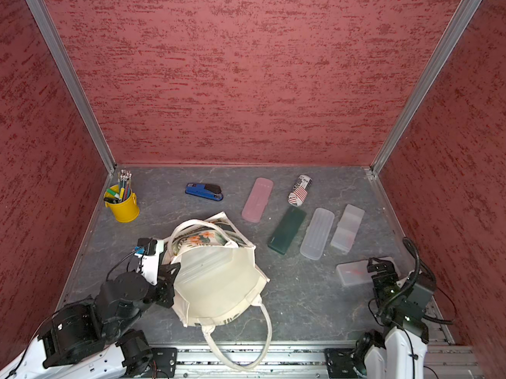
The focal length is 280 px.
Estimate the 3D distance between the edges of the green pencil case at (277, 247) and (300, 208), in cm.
18.4
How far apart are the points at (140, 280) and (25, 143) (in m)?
0.57
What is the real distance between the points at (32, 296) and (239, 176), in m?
0.81
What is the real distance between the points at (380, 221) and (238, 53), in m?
0.80
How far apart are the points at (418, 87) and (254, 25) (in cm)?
60.5
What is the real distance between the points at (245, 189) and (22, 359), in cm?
85.6
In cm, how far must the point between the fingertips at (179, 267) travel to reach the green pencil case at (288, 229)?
49.9
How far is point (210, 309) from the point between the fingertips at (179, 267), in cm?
19.2
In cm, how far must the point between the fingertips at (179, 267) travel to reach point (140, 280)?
19.3
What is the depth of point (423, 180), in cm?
97.4
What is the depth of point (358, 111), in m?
1.05
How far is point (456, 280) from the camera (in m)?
0.83
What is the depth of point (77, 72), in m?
0.94
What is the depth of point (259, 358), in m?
0.77
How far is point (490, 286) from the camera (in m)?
0.73
